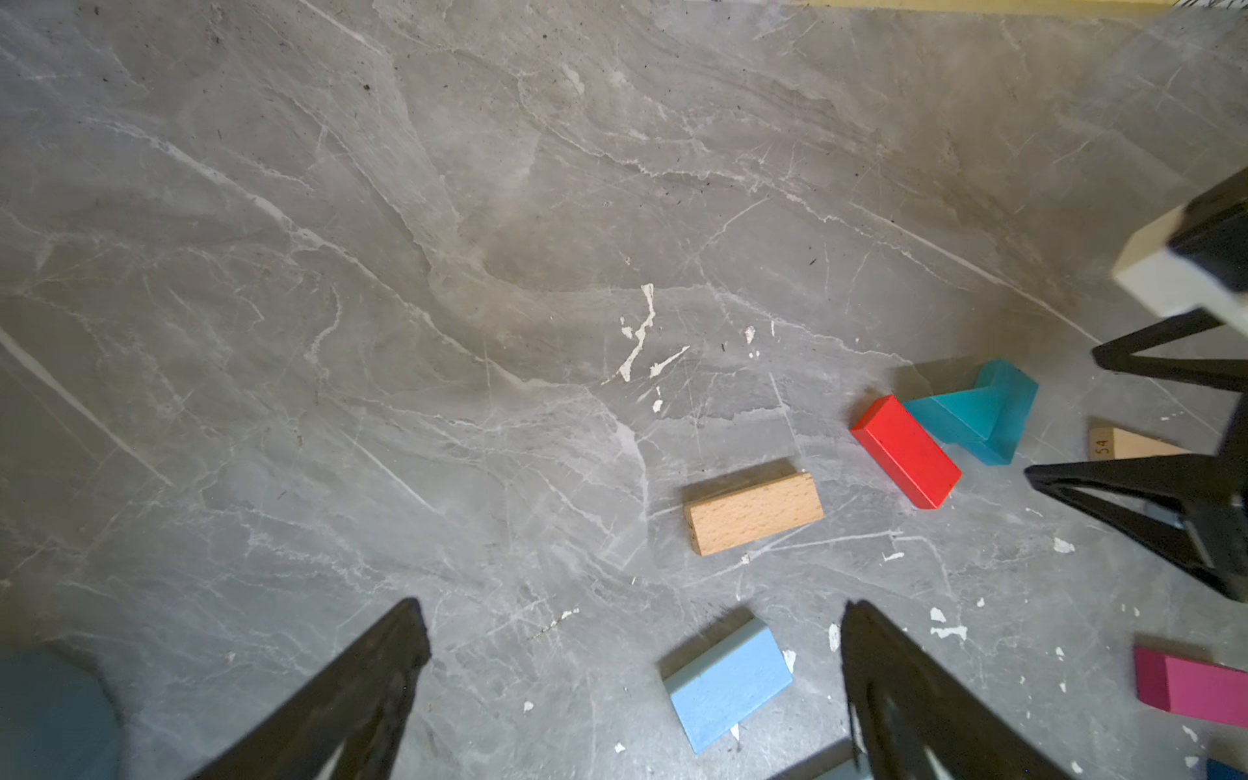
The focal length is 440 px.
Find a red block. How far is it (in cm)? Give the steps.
Location: (912, 459)
Edges: (886, 472), (929, 434)
Size in the image = √((929 − 886)² + (472 − 434)²) = 57 px
Actual size ≈ 3.3 cm
Distance from the camera = focal length × actual size ÷ size in the image = 440 × 3.3 ÷ 57 = 25.5 cm
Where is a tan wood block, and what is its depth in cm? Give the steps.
Location: (730, 521)
Edges: (690, 531), (817, 495)
Size in the image = √((817 − 690)² + (531 − 495)²) = 132 px
Actual size ≈ 7.6 cm
Distance from the camera = focal length × actual size ÷ size in the image = 440 × 7.6 ÷ 132 = 25.3 cm
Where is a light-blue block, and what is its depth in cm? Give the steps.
Location: (734, 678)
Edges: (679, 719), (779, 648)
Size in the image = √((779 − 679)² + (719 − 648)²) = 123 px
Actual size ≈ 5.9 cm
Distance from the camera = focal length × actual size ÷ size in the image = 440 × 5.9 ÷ 123 = 21.1 cm
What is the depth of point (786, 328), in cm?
28.1
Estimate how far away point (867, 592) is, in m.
0.251
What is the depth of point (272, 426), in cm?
22.3
